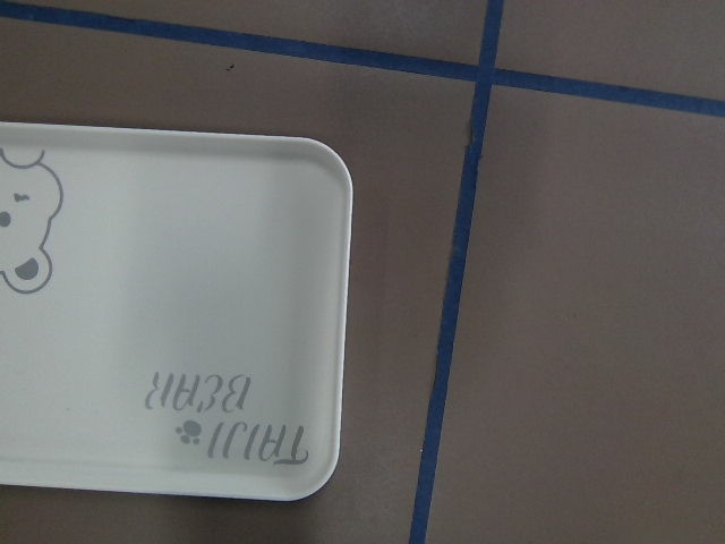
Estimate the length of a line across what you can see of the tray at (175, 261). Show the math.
True span ≈ 22.8 cm
Opposite edges: (158, 492), (177, 131)
Span in the image = √((177 − 158)² + (492 − 131)²) = 361 px
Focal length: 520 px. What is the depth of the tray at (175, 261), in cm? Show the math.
Distance = focal length × true span ÷ span in the image = 520 × 22.8 ÷ 361 = 32.8 cm
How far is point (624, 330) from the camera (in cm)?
33.6
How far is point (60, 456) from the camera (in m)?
0.33
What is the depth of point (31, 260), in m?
0.33
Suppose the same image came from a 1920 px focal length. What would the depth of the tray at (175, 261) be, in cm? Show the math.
Distance = focal length × true span ÷ span in the image = 1920 × 22.8 ÷ 361 = 121.3 cm
